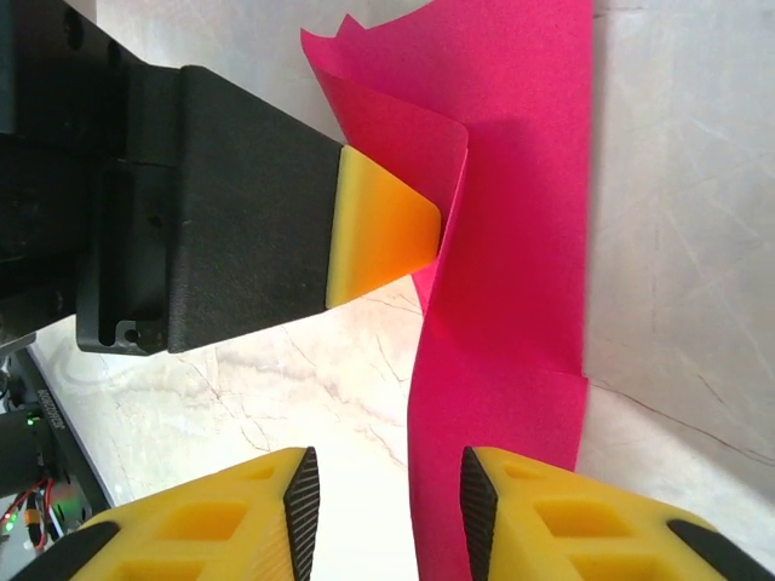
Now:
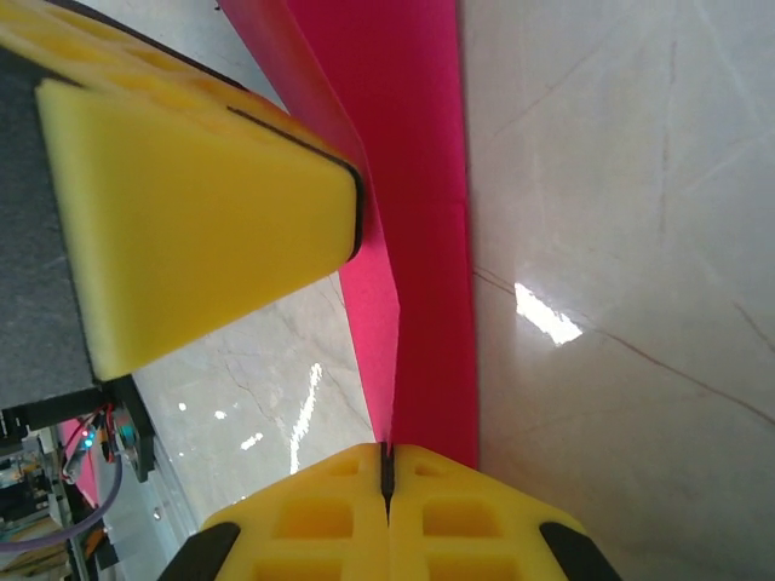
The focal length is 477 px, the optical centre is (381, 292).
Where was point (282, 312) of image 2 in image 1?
[323, 380]
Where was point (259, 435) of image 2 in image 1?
hidden
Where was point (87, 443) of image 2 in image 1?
[8, 527]
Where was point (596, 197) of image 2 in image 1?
[611, 309]
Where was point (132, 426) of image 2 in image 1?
[82, 501]
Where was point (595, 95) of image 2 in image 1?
[610, 249]
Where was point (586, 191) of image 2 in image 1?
[605, 305]
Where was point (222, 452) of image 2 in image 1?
hidden
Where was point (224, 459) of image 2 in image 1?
hidden
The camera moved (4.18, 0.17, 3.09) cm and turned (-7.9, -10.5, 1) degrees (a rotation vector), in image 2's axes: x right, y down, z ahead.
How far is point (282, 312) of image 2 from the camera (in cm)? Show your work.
Same point in image 1: (323, 380)
Lens distortion: small
Without the rotation = (323, 380) rotated by (7.9, 10.5, -1) degrees = (412, 313)
Disparity in x = 412 - 282 = 130 px
Pixels from centre = 412 - 381 = 31 px
Depth = (focal length * move right - pixels from centre * move ahead) / disparity = (477 * 4.18 - 31 * 3.09) / 130 = (1993.86 - 95.79) / 130 = 1898.07 / 130 = 14.6 cm
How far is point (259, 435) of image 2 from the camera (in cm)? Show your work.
Same point in image 1: hidden, so can't triangulate
Depth ≈ 18.1 cm
